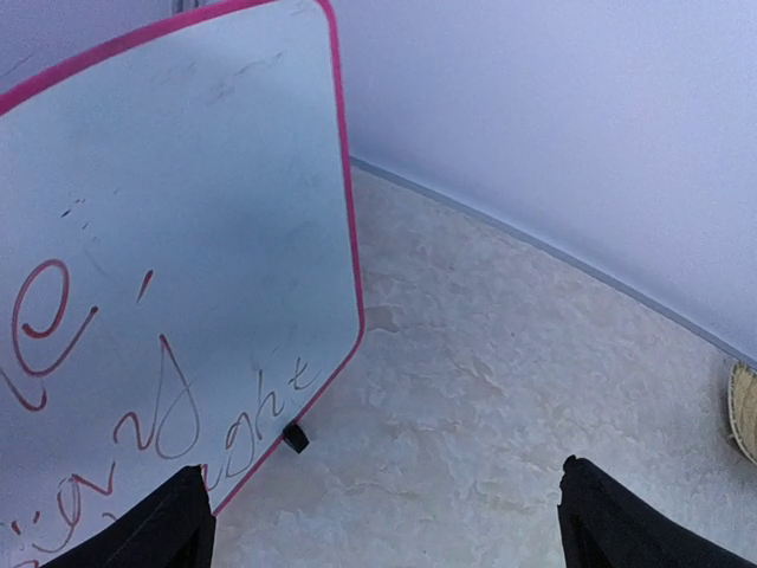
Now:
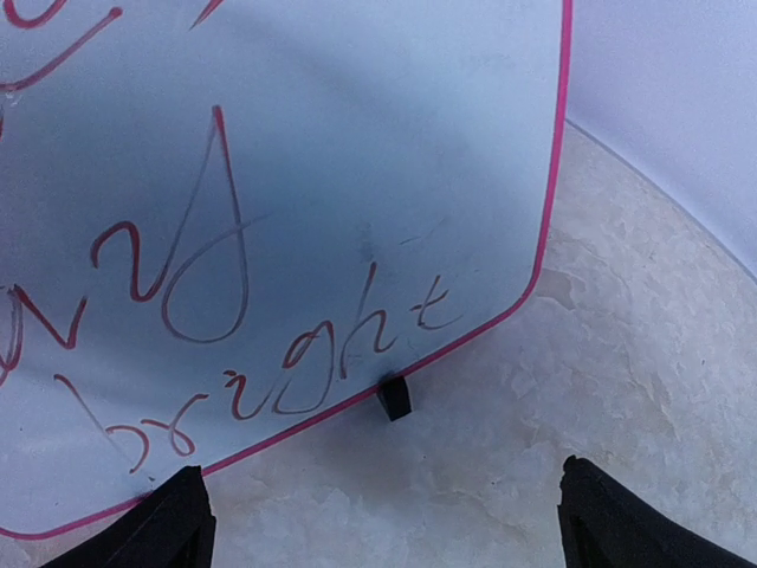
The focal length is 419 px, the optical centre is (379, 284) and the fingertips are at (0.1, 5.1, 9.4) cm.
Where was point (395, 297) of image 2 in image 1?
[277, 381]
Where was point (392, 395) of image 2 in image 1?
[293, 436]
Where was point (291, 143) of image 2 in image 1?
[203, 333]
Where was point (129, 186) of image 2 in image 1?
[126, 394]
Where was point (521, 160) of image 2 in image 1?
[331, 268]
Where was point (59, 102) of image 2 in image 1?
[75, 369]
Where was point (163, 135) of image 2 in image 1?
[137, 361]
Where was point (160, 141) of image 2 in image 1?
[136, 365]
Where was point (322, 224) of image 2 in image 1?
[228, 364]
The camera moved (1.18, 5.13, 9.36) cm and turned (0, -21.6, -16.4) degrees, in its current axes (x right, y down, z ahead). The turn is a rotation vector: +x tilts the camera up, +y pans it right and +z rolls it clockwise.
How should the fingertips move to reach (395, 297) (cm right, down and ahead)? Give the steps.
In image 1: (277, 381)
Lens distortion: small
Corrected for the turn = (277, 381) rotated by (0, 21.6, 16.4) degrees = (413, 369)
Shift in y = 369 - 297 = 72 px
Pixels from centre = 369 - 284 = 85 px
Depth = (focal length * move down - pixels from centre * move ahead) / shift = (419 * 5.13 - 85 * 9.36) / 72 = (2149.47 - 795.6) / 72 = 1353.87 / 72 = 18.8 cm
Right of the camera = (x - centre x) * depth / focal length = (395 - 379) * 18.8 / 419 = 0.7 cm
Down from the camera = (y - centre y) * depth / focal length = (297 - 284) * 18.8 / 419 = 0.6 cm
Offset = (right, down, depth) - fingertips = (0.7, 0.6, 18.8) - (0.1, 5.1, 9.4) = (0.6, -4.5, 9.4) cm
Would the fingertips close on that exact spot? no
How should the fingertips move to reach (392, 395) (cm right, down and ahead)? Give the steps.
In image 1: (293, 436)
Lens distortion: too large to triangulate
Depth by eye: about 21.5 cm
Right of the camera = (x - centre x) * depth / focal length = (392 - 379) * 21.5 / 419 = 0.7 cm
Down from the camera = (y - centre y) * depth / focal length = (395 - 284) * 21.5 / 419 = 5.7 cm
Offset = (right, down, depth) - fingertips = (0.7, 5.7, 21.5) - (0.1, 5.1, 9.4) = (0.6, 0.6, 12.1) cm
Would the fingertips close on that exact spot? no
